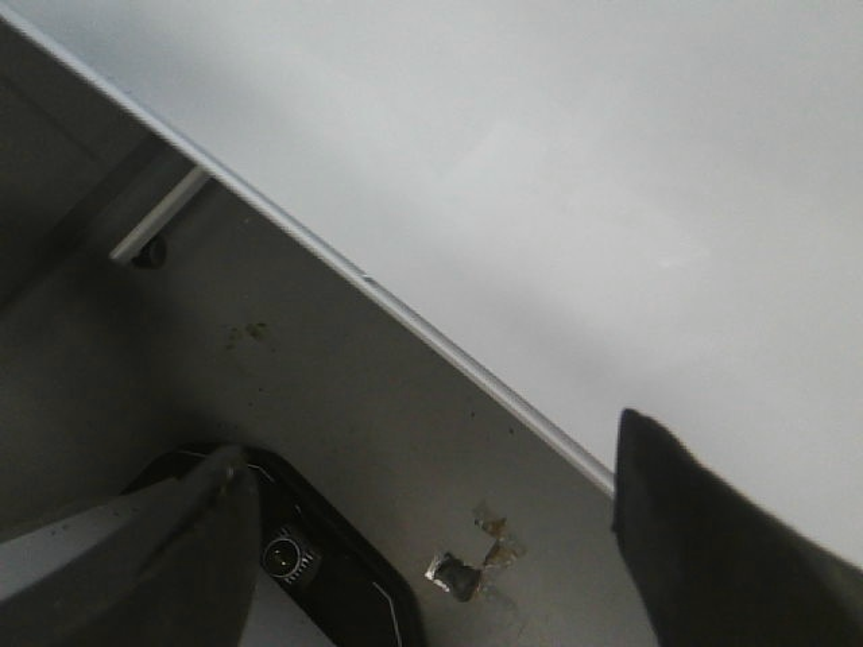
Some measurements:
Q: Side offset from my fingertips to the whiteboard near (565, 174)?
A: right by 0.062 meters
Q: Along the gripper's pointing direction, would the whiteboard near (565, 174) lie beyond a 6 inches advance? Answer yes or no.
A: yes
